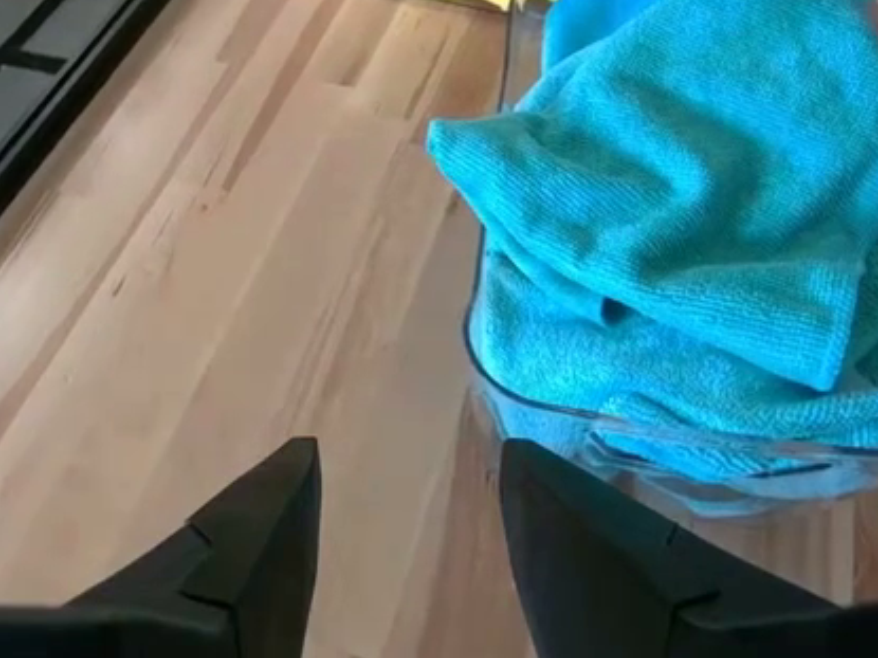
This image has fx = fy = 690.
Work out how far the gripper fingertips are from the top teal towel @ (x=697, y=176). In centimeters, please. Answer in JSON.
Answer: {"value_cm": 20.1}
